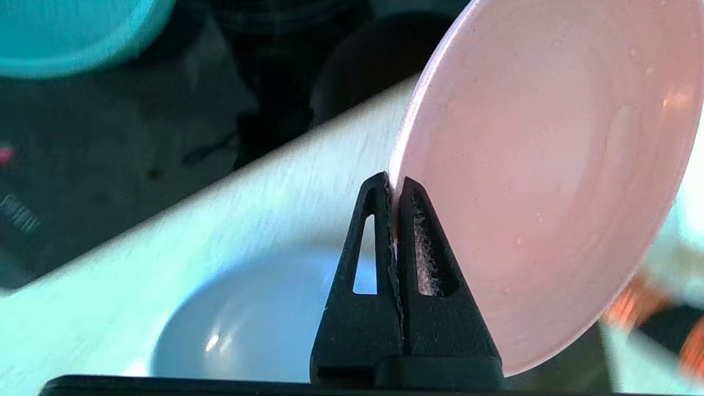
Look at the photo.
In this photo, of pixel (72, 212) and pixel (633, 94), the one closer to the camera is pixel (633, 94).
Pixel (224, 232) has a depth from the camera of 23.3 cm.
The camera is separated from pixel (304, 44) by 20.3 cm.
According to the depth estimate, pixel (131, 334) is 24.4 cm from the camera.
